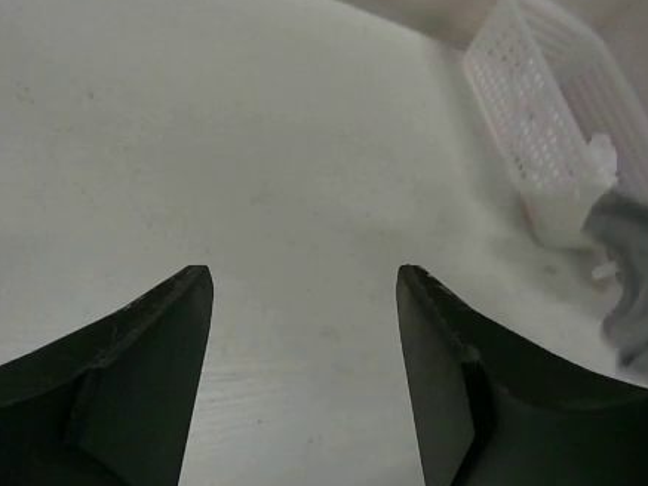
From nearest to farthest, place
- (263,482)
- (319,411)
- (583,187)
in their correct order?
(263,482)
(319,411)
(583,187)

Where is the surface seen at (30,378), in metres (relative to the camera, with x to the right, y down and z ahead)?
(-0.040, 0.018, 0.078)

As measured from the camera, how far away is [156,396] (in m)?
0.107

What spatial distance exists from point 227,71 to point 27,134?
176 mm

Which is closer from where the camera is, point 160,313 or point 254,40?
point 160,313

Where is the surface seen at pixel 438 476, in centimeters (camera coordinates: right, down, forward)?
(2.0, 4.1, 10.4)

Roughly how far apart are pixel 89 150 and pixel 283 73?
0.679 feet

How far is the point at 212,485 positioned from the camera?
0.316m

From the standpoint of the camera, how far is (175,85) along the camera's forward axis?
423 mm

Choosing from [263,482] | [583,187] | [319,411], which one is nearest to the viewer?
[263,482]

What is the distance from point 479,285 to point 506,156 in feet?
0.659

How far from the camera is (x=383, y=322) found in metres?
0.447

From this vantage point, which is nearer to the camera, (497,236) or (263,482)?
(263,482)

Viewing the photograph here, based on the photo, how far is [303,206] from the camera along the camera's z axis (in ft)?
1.472

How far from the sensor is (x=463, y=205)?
0.587 m

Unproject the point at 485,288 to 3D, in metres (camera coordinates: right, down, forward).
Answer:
(0.152, 0.042, 0.546)

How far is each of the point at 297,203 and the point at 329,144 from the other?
0.268 ft

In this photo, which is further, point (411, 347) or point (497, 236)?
point (497, 236)

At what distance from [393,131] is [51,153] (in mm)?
332

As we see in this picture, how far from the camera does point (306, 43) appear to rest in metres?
0.546

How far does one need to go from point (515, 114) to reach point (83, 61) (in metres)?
0.469

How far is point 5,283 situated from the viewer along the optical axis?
0.296 m

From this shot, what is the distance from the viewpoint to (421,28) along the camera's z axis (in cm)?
70.8
